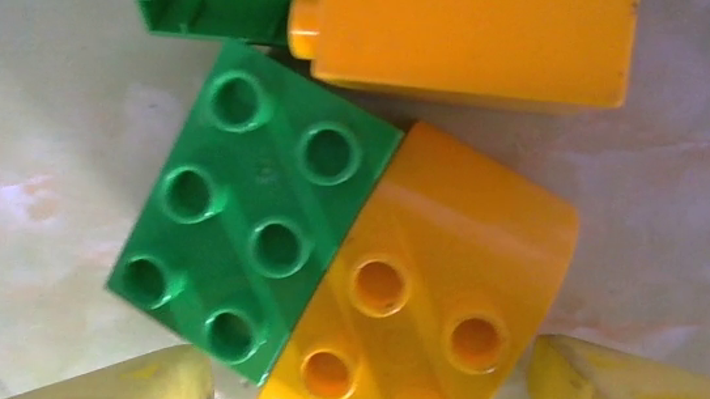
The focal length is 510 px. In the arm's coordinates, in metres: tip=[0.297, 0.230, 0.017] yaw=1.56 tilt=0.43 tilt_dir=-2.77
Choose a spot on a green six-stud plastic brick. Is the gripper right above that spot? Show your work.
Green six-stud plastic brick: pixel (247, 237)
Where the gripper would land: (371, 365)
Offset right in the image ~ -0.016 m
Offset up in the image ~ 0.026 m
Image right, in the arm's axes = (cos(yaw), sin(yaw)) = (cos(1.56), sin(1.56)) = (0.011, 1.000)
Image up, in the arm's axes = (-sin(yaw), cos(yaw)) = (-1.000, 0.011)
Move = offset right * image right + offset up * image up = -0.016 * (0.011, 1.000) + 0.026 * (-1.000, 0.011) = (-0.026, -0.016) m
New position = tip + move = (0.297, 0.230) + (-0.026, -0.016) = (0.271, 0.214) m
Length of the move = sqrt((-0.026)**2 + (-0.016)**2) = 0.031 m
Lined up (within 0.02 m)? 0.031 >= 0.02, so no
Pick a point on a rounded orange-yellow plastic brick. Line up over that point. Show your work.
Rounded orange-yellow plastic brick: pixel (424, 309)
Where the gripper would land: (371, 365)
Offset right in the image ~ 0.011 m
Offset up in the image ~ 0.015 m
Image right, in the arm's axes = (cos(yaw), sin(yaw)) = (cos(1.56), sin(1.56)) = (0.011, 1.000)
Image up, in the arm's axes = (-sin(yaw), cos(yaw)) = (-1.000, 0.011)
Move = offset right * image right + offset up * image up = 0.011 * (0.011, 1.000) + 0.015 * (-1.000, 0.011) = (-0.015, 0.011) m
New position = tip + move = (0.297, 0.230) + (-0.015, 0.011) = (0.282, 0.241) m
Length of the move = sqrt((-0.015)**2 + 0.011**2) = 0.019 m
Lined up to begin with (within 0.02 m)? 0.019 < 0.02, so yes
